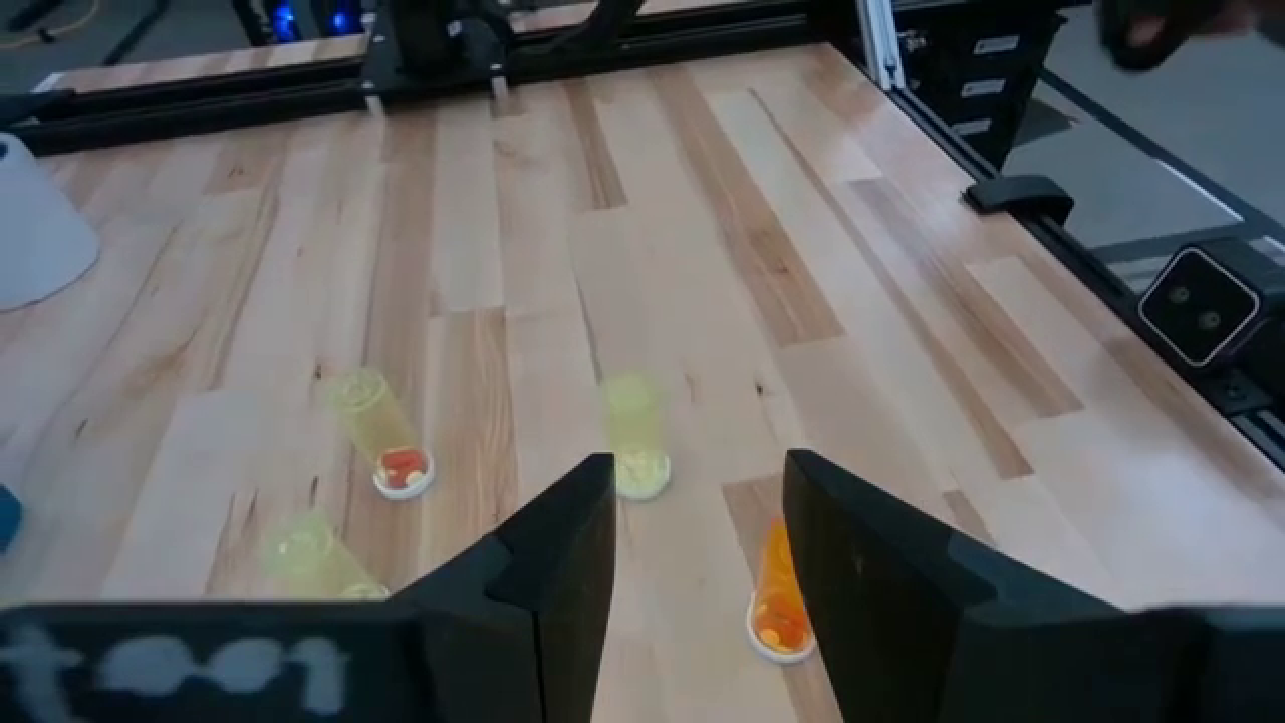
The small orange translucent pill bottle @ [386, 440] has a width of 2.2 cm.
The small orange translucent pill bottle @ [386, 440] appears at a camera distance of 27.3 cm.
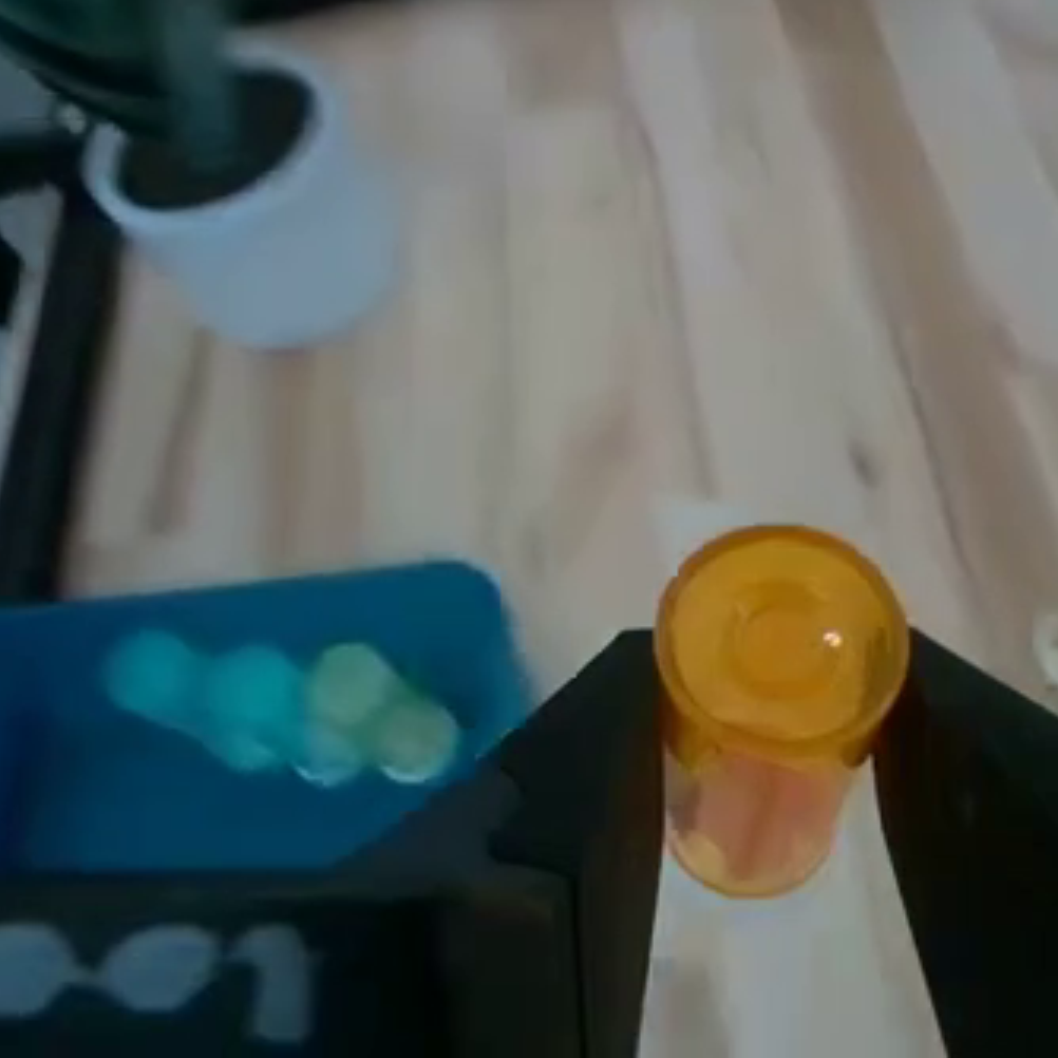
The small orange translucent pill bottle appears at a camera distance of 9.3 cm.
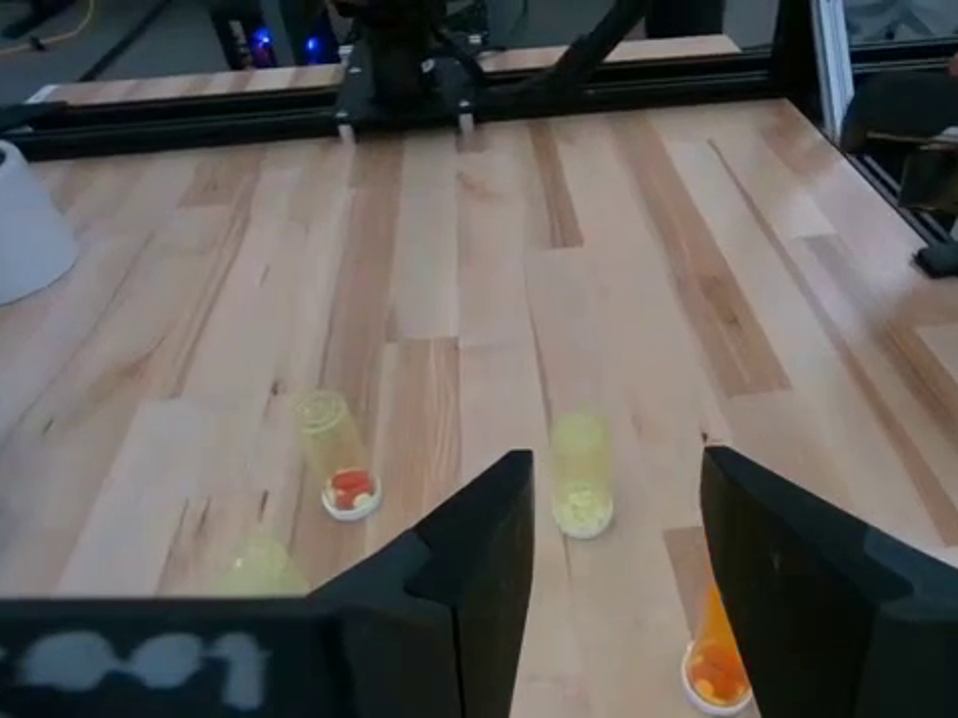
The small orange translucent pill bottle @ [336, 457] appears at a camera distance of 27.5 cm.
